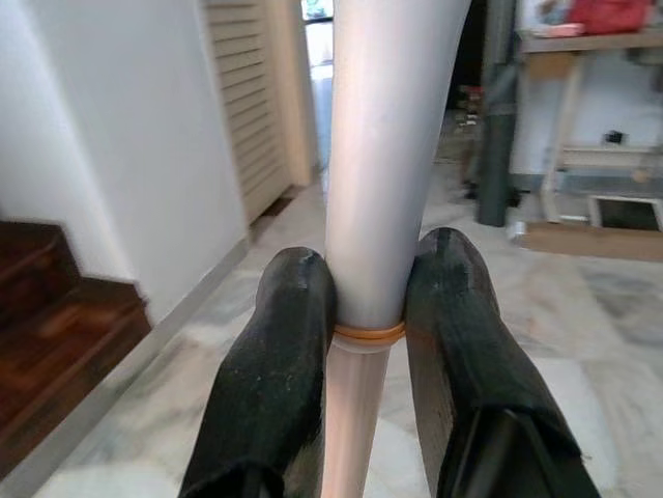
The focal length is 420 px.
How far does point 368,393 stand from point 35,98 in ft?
3.667

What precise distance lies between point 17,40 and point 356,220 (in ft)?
3.636

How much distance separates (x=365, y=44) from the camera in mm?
70

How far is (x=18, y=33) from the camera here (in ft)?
2.840

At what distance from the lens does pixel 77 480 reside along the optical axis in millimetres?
933

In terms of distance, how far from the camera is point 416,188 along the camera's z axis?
0.271 feet

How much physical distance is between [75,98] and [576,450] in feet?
3.782

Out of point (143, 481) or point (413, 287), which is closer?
point (413, 287)

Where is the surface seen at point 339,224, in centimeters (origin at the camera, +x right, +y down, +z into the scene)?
(0.1, -0.5, 8.8)

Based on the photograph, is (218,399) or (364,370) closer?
(218,399)

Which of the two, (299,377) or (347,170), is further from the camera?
(347,170)

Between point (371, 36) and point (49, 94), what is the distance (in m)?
1.095

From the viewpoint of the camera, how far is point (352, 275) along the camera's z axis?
0.295 feet

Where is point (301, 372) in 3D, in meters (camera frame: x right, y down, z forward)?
(-0.005, 0.018, 0.062)

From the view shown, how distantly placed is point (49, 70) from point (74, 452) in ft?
2.834

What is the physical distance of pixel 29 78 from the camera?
2.978 feet

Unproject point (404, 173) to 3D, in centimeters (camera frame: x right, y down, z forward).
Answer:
(1.3, -1.4, 8.0)

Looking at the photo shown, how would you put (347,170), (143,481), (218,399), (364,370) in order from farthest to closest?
(143,481)
(364,370)
(347,170)
(218,399)

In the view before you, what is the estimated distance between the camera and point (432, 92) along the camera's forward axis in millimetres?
74

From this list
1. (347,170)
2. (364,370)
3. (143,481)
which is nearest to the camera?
(347,170)

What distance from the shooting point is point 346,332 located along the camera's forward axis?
0.097 meters

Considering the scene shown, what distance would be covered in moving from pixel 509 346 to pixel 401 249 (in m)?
0.029

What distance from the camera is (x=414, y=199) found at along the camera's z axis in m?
0.084
